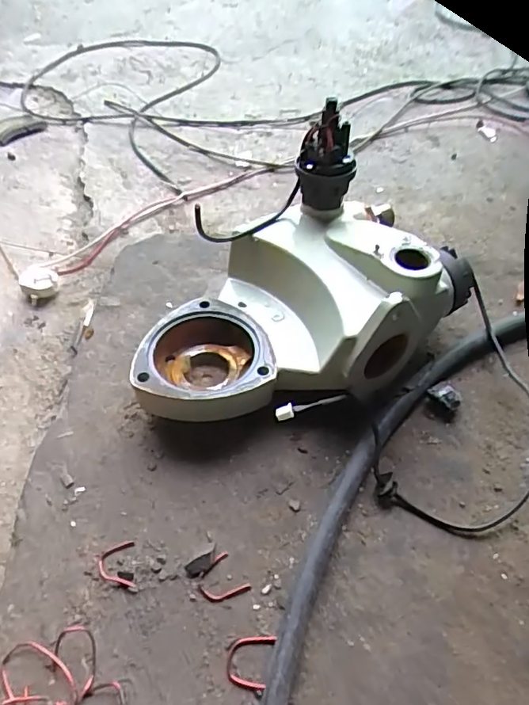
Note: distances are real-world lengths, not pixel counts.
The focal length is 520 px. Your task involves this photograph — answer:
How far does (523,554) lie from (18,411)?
0.336 meters

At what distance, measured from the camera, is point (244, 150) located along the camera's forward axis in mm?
546

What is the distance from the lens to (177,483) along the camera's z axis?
0.975 feet

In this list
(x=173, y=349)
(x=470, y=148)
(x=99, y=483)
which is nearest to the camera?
(x=99, y=483)

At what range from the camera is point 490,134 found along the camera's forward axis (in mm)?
573

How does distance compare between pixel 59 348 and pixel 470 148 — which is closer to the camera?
pixel 59 348

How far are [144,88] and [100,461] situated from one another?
488 mm

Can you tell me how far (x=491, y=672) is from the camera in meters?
0.243

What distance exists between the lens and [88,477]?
11.79 inches

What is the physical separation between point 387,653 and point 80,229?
41.6 cm

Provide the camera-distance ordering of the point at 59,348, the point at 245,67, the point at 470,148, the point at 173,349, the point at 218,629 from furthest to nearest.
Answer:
the point at 245,67, the point at 470,148, the point at 59,348, the point at 173,349, the point at 218,629

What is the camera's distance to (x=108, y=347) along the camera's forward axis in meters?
0.351

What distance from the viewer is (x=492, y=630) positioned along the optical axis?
25.3cm

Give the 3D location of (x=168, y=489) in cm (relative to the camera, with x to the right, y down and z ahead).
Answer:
(-5.4, 7.7, 29.5)

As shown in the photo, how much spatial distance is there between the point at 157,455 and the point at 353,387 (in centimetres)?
12.0

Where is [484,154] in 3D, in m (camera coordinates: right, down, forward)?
(0.231, -0.208, 0.552)

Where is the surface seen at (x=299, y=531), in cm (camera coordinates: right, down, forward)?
(1.9, 9.6, 28.0)

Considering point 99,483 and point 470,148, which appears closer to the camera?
point 99,483

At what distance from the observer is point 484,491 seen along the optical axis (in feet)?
0.962

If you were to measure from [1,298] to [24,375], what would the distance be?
8.8cm

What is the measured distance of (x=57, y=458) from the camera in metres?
0.304

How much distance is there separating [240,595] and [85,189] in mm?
408

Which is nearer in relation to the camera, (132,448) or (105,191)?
(132,448)
